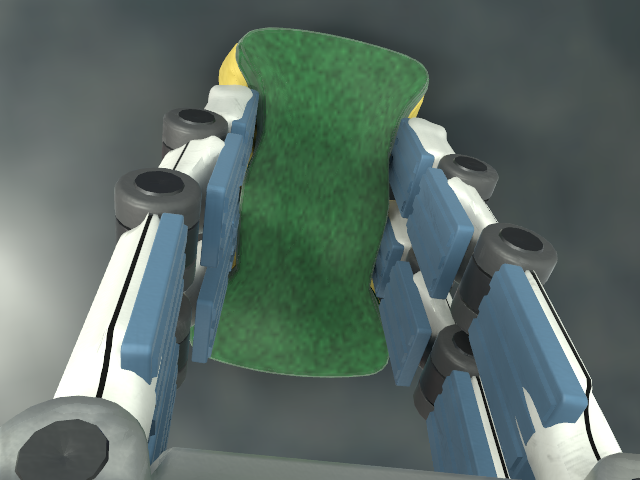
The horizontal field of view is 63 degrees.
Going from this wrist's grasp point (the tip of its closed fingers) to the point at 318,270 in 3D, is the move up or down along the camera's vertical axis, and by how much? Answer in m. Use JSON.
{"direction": "down", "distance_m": 0.018}

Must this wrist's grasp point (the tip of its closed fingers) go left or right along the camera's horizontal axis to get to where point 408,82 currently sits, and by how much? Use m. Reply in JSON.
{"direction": "right", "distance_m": 0.026}

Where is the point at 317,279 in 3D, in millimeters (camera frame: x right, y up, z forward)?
(-1, -12, 154)

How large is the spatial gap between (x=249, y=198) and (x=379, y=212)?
0.038 metres

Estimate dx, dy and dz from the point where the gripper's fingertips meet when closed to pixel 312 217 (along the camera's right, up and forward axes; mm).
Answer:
(-1, -3, 3)

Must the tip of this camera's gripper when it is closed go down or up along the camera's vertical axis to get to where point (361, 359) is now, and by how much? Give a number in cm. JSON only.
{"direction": "down", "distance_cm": 4.5}

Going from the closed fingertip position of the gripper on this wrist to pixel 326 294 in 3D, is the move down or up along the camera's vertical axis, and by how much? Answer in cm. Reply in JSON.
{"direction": "down", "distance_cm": 2.5}

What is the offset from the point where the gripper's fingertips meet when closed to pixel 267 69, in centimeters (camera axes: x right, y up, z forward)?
(-1.4, 3.8, -0.2)

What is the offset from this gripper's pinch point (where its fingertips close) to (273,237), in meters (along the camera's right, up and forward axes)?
(-0.013, -0.008, 0.002)

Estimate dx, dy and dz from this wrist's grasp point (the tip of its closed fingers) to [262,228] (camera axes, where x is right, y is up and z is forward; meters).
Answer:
(-0.016, -0.006, 0.002)

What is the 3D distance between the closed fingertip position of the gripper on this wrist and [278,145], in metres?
0.021

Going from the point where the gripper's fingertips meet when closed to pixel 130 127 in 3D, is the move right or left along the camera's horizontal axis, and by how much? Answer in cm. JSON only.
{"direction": "left", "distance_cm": 6.2}

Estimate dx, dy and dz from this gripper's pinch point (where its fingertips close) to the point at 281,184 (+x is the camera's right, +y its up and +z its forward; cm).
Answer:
(-1.0, 0.7, 0.1)

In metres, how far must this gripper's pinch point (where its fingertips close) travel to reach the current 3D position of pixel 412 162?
0.029

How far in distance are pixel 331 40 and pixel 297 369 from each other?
9.6 centimetres

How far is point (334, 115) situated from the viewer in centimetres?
15.1

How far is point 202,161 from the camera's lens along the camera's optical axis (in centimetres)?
10.8

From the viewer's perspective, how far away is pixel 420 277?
0.447ft

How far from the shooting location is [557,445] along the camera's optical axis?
0.230ft

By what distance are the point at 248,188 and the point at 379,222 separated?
3.9 centimetres
